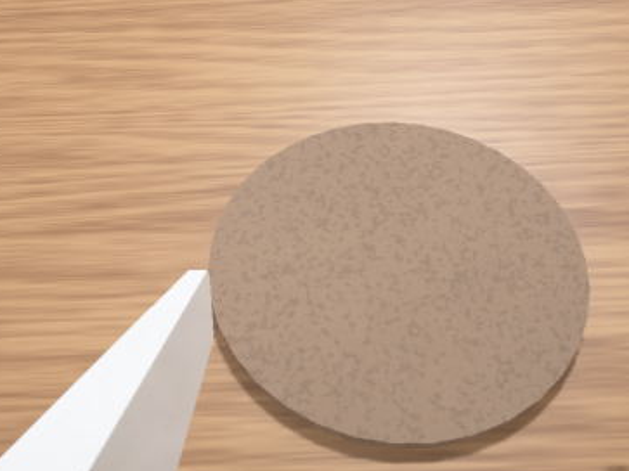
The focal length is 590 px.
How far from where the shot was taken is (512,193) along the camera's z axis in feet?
0.566

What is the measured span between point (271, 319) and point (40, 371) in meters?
0.059

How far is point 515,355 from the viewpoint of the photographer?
14.4 centimetres

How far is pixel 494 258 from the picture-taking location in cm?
16.0

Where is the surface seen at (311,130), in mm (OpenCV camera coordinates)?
(-1, -35, 196)

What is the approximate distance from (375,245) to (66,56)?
0.148 meters

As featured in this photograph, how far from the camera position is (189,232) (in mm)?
173

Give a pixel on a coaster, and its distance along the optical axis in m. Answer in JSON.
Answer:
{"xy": [399, 284], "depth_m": 0.156}

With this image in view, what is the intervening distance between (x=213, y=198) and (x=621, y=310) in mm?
117

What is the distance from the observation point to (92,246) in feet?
0.563

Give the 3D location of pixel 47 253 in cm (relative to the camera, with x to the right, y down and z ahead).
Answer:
(-7.8, 0.5, 17.1)

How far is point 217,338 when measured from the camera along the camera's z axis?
0.504ft

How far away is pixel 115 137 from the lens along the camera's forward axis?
19.8 centimetres

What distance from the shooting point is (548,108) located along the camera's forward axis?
198 millimetres
